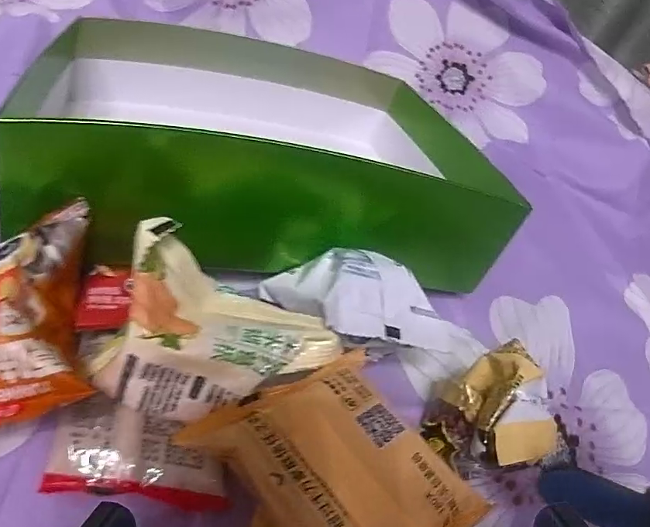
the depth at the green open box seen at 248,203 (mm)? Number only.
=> 202
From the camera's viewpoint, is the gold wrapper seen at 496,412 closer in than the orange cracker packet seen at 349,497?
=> Nope.
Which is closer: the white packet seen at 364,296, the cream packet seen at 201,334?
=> cream packet
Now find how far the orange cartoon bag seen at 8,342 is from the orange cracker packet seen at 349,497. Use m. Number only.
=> 0.117
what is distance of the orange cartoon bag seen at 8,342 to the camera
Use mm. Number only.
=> 126
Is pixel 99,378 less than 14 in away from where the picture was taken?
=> Yep.
